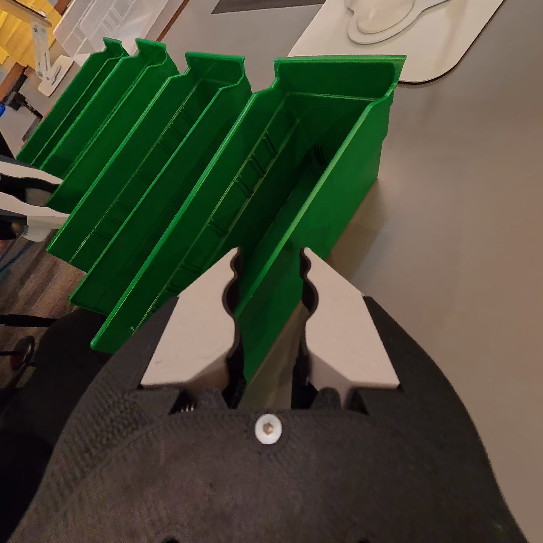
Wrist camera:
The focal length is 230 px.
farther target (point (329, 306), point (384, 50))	point (384, 50)
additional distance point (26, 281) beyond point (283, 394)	1815 millimeters
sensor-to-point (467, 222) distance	187 millimeters
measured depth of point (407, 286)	192 millimeters
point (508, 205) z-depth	179 millimeters
